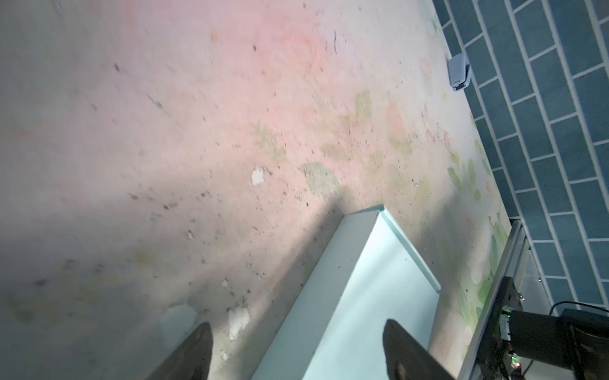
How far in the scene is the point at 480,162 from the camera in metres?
0.45

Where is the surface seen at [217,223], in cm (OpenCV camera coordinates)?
(-5.3, 1.0, 14.3)

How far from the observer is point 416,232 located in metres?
0.27

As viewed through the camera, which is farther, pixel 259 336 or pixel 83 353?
pixel 259 336

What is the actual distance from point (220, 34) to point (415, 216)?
27.5 cm

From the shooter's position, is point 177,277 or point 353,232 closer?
point 177,277

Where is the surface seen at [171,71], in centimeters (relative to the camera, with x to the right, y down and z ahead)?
(-8.3, -8.6, 14.3)

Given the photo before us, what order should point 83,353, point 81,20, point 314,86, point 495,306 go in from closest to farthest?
point 83,353 < point 81,20 < point 314,86 < point 495,306

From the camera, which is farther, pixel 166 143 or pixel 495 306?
pixel 495 306

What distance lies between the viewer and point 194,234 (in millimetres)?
134

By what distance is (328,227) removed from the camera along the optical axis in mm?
194

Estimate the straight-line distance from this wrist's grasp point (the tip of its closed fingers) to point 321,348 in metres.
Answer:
0.04

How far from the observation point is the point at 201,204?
139 millimetres

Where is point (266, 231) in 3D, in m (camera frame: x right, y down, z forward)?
(-0.022, 0.017, 0.161)

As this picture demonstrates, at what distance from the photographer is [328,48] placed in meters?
0.24

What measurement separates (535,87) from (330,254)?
0.60 metres

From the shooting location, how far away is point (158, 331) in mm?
117

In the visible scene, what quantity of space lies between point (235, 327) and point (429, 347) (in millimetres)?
235

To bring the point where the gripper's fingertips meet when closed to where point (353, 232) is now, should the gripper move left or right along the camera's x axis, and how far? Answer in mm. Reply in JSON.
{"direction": "right", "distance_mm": 48}

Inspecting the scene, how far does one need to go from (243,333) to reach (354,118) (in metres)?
0.22

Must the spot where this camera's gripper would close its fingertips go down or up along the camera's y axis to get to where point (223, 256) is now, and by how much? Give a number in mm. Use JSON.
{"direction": "up", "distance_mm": 21}

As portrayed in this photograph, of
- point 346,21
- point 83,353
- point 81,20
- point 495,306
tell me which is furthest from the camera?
point 495,306

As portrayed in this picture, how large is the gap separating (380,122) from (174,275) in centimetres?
26.7

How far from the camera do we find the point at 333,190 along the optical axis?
20.4 centimetres

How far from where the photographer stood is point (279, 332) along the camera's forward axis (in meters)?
0.15

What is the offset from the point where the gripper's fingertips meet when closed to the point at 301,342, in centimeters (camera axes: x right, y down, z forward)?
(0.4, 2.6, 3.7)

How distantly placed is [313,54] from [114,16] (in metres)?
0.16
